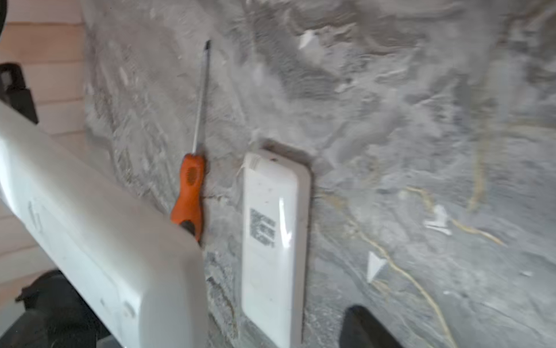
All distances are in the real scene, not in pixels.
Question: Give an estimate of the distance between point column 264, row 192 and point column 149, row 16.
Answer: Measured point to point, point column 264, row 192 and point column 149, row 16 are 0.242 metres apart.

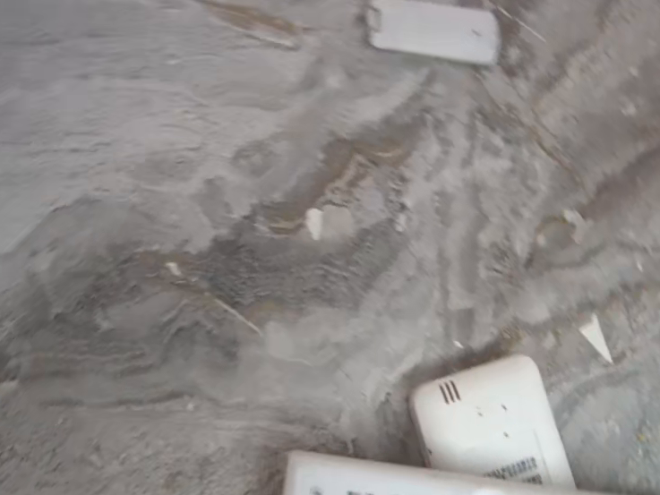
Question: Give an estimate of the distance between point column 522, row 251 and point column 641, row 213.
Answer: Measured point to point, point column 522, row 251 and point column 641, row 213 are 0.060 metres apart.

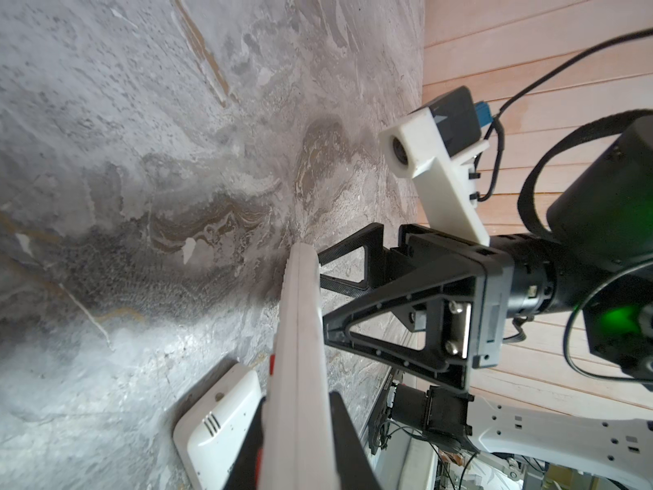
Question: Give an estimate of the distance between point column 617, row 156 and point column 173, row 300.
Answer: Measured point to point, point column 617, row 156 and point column 173, row 300 are 0.239 metres apart.

